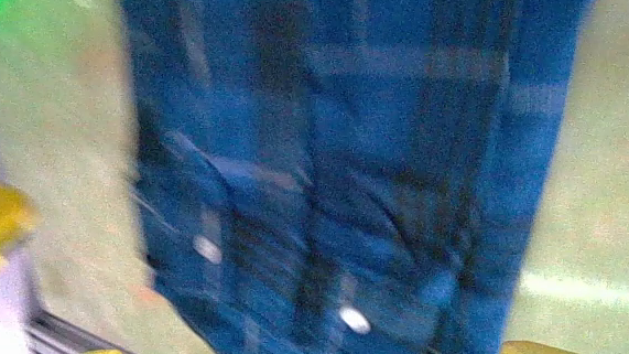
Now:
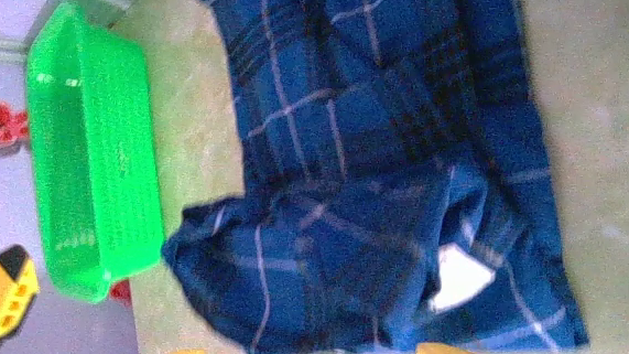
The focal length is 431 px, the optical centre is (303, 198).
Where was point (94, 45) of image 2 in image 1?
out of view
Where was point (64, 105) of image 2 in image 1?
out of view
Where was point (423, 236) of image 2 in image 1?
moved
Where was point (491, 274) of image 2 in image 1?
out of view
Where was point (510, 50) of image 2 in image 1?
out of view
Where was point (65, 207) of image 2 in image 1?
out of view
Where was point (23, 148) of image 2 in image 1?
out of view
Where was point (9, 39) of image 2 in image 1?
out of view
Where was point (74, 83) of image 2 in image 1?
out of view
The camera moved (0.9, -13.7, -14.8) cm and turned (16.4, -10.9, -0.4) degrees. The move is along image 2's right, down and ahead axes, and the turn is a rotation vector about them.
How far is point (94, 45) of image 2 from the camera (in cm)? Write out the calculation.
In image 1: out of view, so can't triangulate
Depth ~ 52.0 cm
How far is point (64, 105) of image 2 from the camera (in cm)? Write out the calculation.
In image 1: out of view, so can't triangulate
Depth ~ 68.8 cm
